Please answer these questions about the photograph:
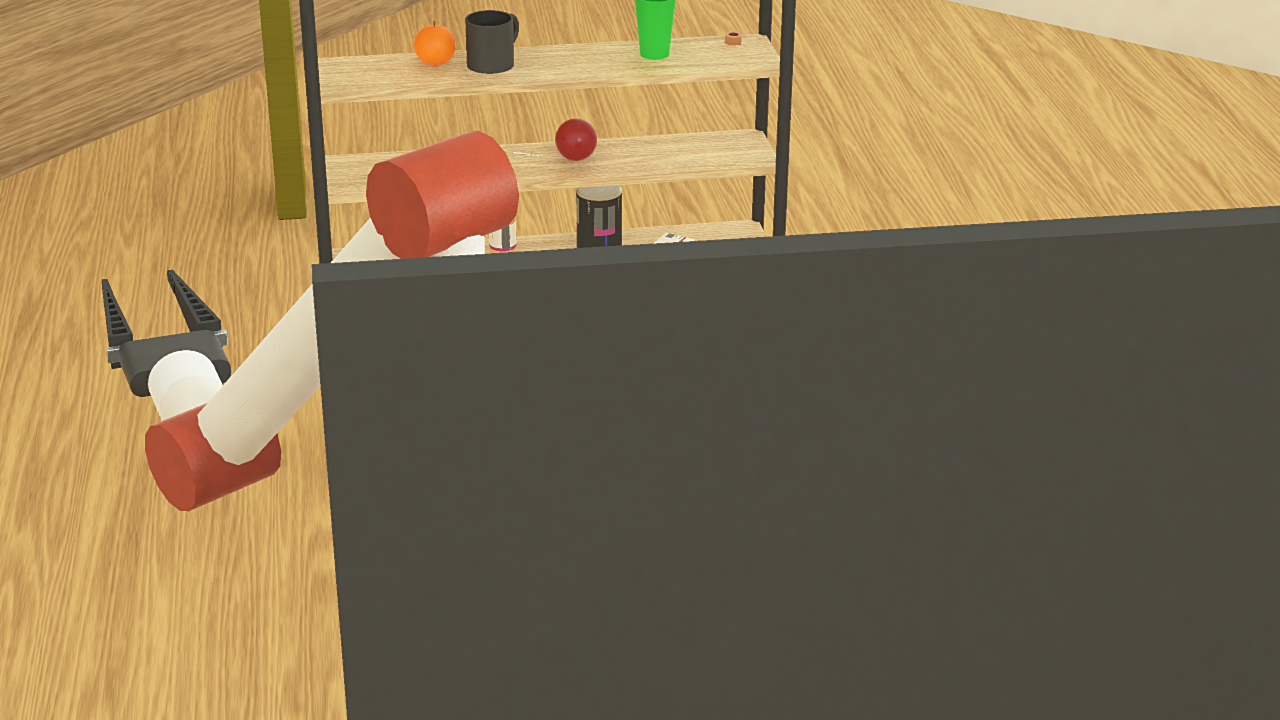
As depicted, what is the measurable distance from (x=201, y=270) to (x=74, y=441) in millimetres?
644

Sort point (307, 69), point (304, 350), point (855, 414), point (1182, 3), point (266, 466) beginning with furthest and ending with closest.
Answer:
point (1182, 3) → point (307, 69) → point (266, 466) → point (304, 350) → point (855, 414)

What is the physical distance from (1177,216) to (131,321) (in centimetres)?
308.7

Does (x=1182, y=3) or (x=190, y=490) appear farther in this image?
(x=1182, y=3)

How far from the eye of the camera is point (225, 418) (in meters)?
1.64

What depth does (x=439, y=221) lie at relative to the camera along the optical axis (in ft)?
4.80

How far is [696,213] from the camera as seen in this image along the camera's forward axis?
171.09 inches

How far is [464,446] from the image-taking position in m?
1.08

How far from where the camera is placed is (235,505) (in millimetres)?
3386

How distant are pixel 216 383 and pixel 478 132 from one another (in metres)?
0.38

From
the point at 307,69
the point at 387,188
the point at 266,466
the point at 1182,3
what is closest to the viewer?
the point at 387,188

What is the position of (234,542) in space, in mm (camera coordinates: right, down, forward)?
(-637, 287, 3295)

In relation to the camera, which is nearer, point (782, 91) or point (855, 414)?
point (855, 414)

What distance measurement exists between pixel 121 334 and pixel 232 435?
0.744 ft

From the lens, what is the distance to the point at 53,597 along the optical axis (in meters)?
3.17

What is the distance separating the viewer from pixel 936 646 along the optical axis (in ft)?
3.91

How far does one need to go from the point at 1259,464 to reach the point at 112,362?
3.387 ft

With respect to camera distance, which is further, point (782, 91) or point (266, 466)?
point (782, 91)

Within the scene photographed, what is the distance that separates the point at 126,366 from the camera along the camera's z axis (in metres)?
1.78

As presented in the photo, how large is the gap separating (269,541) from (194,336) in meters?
1.52

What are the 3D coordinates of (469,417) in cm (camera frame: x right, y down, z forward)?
(-8.7, 2.9, 107.3)

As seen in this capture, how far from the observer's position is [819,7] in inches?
213.51

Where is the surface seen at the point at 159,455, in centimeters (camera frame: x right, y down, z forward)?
(-38.5, 7.6, 167.8)
